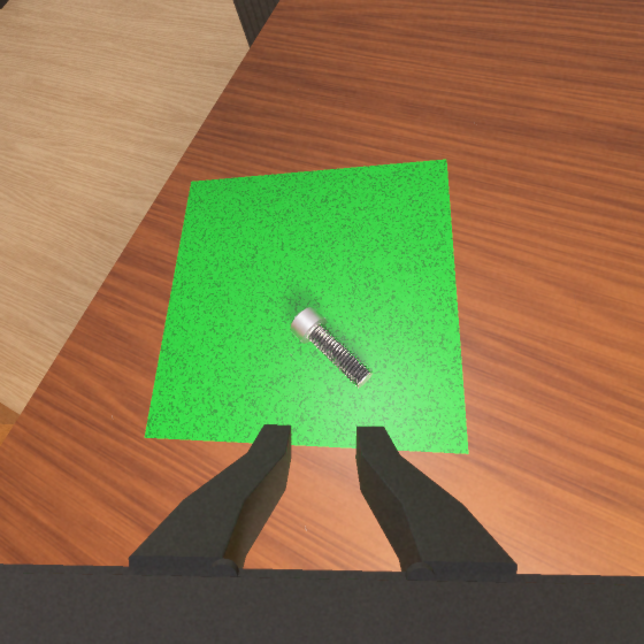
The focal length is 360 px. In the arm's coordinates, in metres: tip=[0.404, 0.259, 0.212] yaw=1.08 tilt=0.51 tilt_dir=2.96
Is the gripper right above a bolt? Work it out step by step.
Bolt: at (334, 350)
Going straight down, the gripper lands at: (361, 441)
Offset right in the picture ≈ -0.021 m
Offset up in the picture ≈ 0.076 m
Picture right, in the arm's axes = (cos(yaw), sin(yaw)) = (cos(1.08), sin(1.08)) = (0.471, 0.882)
Picture up, in the arm's axes = (-sin(yaw), cos(yaw)) = (-0.882, 0.471)
Move = offset right × picture right + offset up × picture up = -0.021 × (0.471, 0.882) + 0.076 × (-0.882, 0.471) = (-0.077, 0.017) m
New position = tip + move = (0.404, 0.259) + (-0.077, 0.017) = (0.327, 0.276) m
Distance to move = √((-0.077)² + 0.017²) = 0.079 m
Lined up (within 0.02 m)? 0.079 ≥ 0.02, so no
